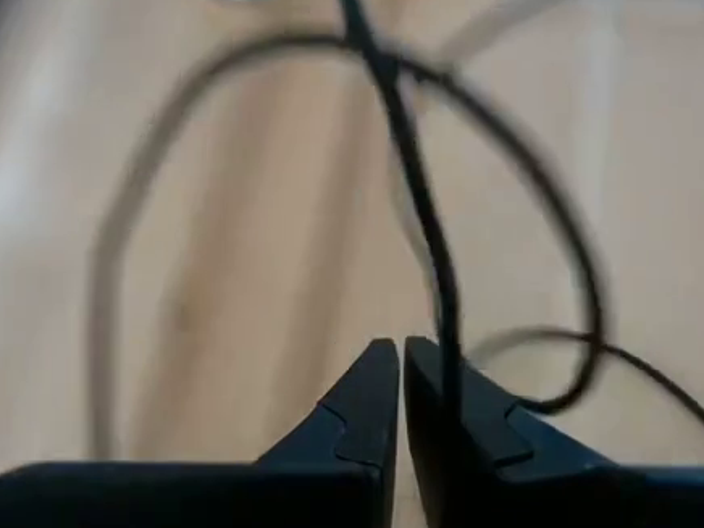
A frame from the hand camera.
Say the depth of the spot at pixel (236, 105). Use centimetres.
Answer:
19.8 centimetres.
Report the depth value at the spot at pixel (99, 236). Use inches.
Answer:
I'd say 7.6 inches.
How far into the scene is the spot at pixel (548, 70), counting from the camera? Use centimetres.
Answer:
I'd estimate 17.6 centimetres.
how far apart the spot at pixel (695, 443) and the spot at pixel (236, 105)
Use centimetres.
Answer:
Roughly 18.1 centimetres in a straight line.
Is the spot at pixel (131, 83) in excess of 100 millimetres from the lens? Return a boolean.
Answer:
true
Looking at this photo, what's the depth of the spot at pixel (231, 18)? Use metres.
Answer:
It's about 0.213 metres away.
